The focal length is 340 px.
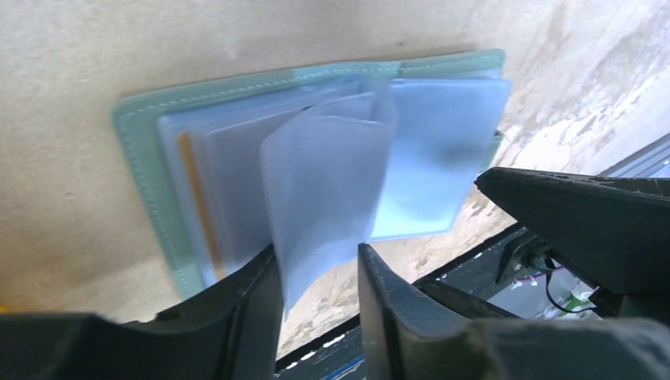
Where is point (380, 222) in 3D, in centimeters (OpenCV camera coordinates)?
(2.2, 1.6, 18.4)

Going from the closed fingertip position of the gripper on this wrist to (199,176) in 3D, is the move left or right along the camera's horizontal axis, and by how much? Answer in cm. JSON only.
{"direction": "left", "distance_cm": 4.0}

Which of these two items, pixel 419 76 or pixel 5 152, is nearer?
pixel 5 152

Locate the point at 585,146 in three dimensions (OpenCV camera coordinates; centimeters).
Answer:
(22.9, -4.4, 31.3)

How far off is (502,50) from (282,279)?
0.502ft

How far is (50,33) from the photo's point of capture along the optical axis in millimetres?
81

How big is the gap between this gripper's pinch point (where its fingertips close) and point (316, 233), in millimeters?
11

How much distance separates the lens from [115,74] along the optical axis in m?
0.09

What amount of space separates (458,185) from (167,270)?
5.62 inches

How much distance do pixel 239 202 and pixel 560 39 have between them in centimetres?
19.8

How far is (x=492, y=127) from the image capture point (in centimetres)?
15.6

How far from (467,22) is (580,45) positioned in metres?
0.11

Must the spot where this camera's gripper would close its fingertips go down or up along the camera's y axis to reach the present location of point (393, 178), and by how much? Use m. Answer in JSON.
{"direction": "up", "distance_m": 0.031}

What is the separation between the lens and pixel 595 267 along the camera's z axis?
132 millimetres

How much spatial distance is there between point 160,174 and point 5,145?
0.04 m

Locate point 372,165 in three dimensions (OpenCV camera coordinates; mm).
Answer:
(14, -13, 153)

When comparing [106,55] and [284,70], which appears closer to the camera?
[106,55]

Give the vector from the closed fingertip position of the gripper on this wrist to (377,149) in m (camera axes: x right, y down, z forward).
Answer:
(0.024, -0.043, 0.000)

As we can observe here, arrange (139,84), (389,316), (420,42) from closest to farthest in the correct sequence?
1. (389,316)
2. (139,84)
3. (420,42)

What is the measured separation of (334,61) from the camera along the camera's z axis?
12.5 cm

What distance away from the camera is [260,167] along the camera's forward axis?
123 mm

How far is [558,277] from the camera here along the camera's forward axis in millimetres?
465

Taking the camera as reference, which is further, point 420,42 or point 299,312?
point 299,312

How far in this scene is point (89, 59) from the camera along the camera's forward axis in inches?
3.46

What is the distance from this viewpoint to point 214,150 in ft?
0.36

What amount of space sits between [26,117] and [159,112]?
3.1 centimetres

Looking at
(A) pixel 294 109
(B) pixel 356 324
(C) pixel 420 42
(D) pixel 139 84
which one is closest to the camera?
(D) pixel 139 84
